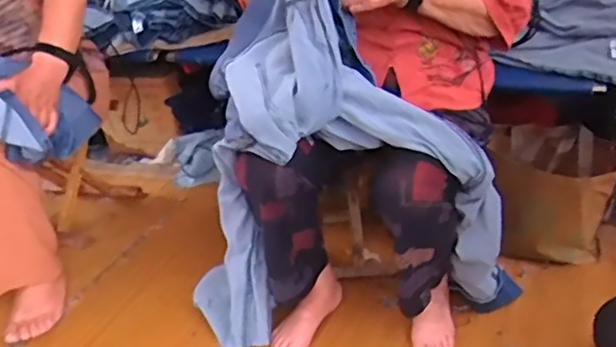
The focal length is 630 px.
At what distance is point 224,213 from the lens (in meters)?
1.176

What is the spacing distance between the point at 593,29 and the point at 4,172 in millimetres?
1197

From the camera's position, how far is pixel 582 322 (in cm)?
122.4

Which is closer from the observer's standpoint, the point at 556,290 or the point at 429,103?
the point at 429,103

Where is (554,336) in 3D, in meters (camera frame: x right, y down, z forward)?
(0.471, 0.312, 1.183)

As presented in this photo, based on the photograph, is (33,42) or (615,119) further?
(615,119)

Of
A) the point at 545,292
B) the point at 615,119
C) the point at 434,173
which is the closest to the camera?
the point at 434,173

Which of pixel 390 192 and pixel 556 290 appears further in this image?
pixel 556 290

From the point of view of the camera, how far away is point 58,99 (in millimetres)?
1289

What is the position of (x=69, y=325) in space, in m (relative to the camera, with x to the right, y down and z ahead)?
(-0.492, 0.314, 1.328)

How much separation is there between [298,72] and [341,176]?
424 mm

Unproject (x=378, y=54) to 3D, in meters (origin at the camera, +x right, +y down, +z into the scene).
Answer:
(0.128, -0.215, 1.126)

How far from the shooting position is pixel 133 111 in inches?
64.77

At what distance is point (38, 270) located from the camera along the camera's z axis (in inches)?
53.46

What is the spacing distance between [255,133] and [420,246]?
0.327 m

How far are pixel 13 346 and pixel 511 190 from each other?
104.3 cm

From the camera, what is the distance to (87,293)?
141.2 cm

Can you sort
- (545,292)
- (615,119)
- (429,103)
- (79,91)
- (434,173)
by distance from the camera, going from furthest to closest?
(615,119)
(79,91)
(545,292)
(429,103)
(434,173)

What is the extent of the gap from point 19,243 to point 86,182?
435 millimetres

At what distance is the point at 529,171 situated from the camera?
116.8 cm

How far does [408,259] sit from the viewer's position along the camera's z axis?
104.9 centimetres

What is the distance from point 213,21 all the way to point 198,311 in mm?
713

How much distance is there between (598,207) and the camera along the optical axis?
1.191 metres
